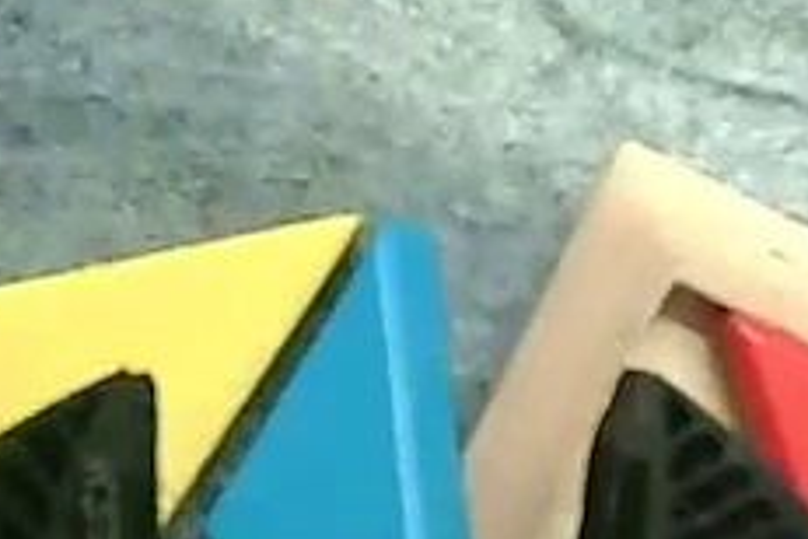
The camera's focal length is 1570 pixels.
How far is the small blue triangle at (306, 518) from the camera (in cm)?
14.3
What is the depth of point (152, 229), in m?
0.154
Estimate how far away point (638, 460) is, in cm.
12.1
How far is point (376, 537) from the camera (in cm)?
13.6
